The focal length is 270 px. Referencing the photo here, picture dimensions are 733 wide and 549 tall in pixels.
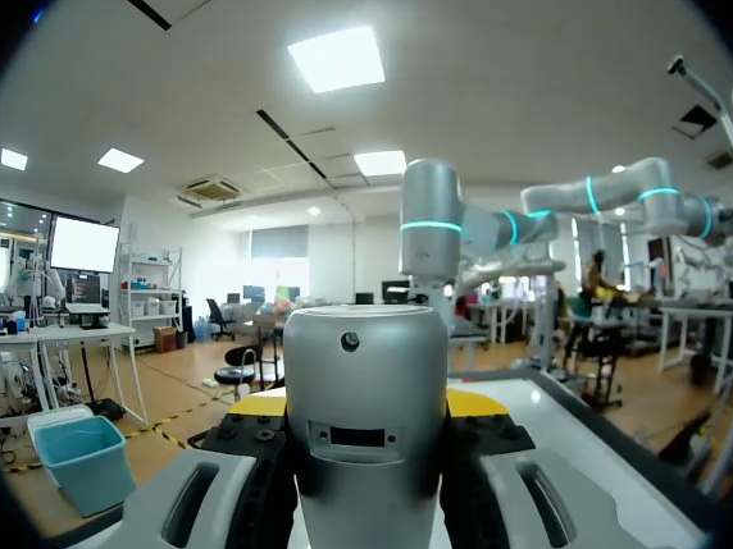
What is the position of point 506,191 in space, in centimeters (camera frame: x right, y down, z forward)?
(212.3, -126.9, 359.6)

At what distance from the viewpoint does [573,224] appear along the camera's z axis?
4164 millimetres

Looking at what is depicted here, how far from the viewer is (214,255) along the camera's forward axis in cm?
498.7

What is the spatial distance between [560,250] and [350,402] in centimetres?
558.2

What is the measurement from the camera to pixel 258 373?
234.4 centimetres

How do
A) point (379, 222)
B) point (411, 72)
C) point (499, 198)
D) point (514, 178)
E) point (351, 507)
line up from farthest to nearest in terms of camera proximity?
1. point (379, 222)
2. point (499, 198)
3. point (514, 178)
4. point (411, 72)
5. point (351, 507)

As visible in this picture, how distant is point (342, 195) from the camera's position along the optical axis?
4172mm

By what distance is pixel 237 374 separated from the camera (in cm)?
161.9

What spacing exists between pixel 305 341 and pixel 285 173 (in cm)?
384.8

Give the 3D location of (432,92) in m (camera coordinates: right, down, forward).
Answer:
(0.553, -1.555, 1.890)

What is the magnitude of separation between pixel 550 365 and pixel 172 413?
3159mm

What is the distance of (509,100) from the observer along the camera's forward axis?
181.1 cm

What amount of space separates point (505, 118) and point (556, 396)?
103.00 inches

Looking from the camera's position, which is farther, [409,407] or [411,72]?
[411,72]

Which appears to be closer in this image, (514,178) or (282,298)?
(282,298)

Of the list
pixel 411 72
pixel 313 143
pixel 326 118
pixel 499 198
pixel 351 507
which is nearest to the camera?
pixel 351 507

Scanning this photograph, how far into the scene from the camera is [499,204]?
416.8 cm

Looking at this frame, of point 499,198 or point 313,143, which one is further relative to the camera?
point 499,198

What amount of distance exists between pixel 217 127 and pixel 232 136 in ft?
0.800

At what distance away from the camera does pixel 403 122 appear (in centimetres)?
237.0

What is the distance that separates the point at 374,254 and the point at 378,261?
15.9cm

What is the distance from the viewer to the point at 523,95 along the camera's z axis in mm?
1689

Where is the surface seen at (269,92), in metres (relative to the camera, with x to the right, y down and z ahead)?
(-0.822, -1.527, 1.803)
